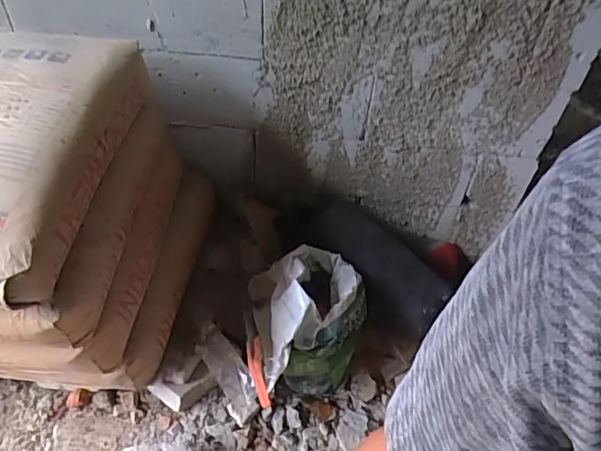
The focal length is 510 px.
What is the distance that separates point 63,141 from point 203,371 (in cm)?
59.3

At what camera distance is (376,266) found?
1.368 meters

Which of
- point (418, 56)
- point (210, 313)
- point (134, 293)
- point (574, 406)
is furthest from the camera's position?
point (210, 313)

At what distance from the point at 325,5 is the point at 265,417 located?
950 mm

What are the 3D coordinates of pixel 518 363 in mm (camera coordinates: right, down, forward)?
(92, 58, 217)

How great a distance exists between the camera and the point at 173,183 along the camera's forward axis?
127.5 centimetres

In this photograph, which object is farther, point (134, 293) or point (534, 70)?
point (534, 70)

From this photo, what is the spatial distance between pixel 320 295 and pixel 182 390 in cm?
40.4

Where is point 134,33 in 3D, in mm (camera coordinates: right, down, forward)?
(-395, -457, 1224)

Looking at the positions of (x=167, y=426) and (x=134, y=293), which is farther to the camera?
(x=167, y=426)

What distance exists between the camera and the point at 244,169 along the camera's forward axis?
1.433 metres

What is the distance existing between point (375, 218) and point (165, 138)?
2.063 ft

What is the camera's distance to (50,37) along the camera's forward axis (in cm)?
107.1

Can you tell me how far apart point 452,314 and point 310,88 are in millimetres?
1048

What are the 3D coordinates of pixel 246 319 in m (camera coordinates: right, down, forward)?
(-0.140, 0.246, 1.340)

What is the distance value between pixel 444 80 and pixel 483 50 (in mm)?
104

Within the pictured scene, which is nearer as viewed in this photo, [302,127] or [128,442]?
[128,442]

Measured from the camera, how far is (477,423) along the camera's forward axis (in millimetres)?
264

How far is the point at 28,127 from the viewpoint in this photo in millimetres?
874

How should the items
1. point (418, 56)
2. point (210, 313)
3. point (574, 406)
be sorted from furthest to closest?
1. point (210, 313)
2. point (418, 56)
3. point (574, 406)

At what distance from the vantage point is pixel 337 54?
1.191 meters

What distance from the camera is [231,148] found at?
1387 millimetres

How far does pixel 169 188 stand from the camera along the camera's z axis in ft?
4.096
